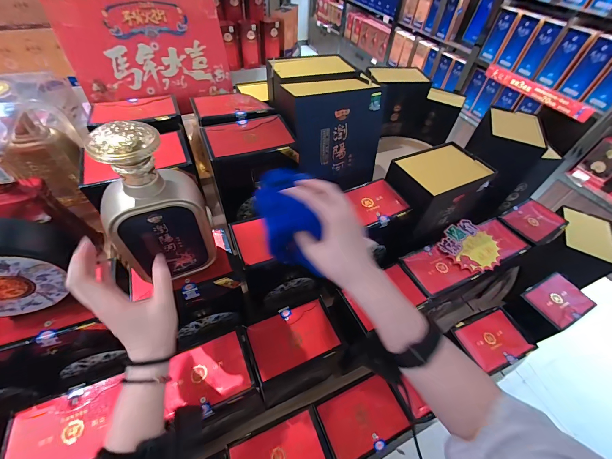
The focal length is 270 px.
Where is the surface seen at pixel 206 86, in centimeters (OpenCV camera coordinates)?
(-21.9, -31.6, 59.4)

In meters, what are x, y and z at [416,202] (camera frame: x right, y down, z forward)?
(0.217, -0.053, 0.527)

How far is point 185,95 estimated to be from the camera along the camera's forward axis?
1.913 ft

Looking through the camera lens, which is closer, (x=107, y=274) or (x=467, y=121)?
(x=107, y=274)

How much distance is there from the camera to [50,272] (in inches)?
12.12

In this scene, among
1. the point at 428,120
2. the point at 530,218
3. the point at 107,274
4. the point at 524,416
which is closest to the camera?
the point at 524,416

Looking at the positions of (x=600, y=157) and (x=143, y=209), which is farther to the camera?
(x=600, y=157)

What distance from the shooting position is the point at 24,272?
0.293 meters

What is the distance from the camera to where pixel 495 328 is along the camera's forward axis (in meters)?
0.581

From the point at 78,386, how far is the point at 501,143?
37.23 inches

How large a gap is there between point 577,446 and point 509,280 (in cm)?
67.9

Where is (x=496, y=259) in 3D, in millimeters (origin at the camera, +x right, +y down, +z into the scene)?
(409, 64, 575)

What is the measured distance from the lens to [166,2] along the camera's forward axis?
50.5 centimetres

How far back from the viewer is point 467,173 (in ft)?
1.875

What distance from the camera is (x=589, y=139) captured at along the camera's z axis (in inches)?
64.55

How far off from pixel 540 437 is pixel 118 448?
0.393 m

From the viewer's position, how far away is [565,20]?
1.618 metres

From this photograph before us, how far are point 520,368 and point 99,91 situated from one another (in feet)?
6.501

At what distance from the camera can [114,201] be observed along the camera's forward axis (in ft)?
0.949

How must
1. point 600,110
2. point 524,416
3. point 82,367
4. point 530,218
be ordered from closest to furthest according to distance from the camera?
point 524,416
point 82,367
point 530,218
point 600,110

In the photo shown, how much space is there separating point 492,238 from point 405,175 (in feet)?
0.882

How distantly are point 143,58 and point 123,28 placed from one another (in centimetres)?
5.1

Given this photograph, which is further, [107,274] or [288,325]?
[288,325]
